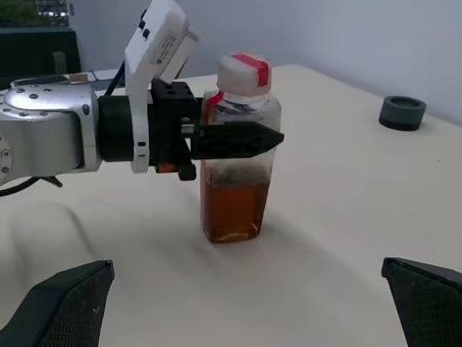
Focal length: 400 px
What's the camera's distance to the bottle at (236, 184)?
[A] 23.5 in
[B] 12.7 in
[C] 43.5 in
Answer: [B] 12.7 in
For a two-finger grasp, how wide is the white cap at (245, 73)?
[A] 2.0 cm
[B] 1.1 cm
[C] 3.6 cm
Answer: [C] 3.6 cm
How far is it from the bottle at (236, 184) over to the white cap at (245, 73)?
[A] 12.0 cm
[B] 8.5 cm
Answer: [B] 8.5 cm
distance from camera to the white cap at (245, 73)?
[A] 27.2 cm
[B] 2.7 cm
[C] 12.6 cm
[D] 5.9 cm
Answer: [A] 27.2 cm
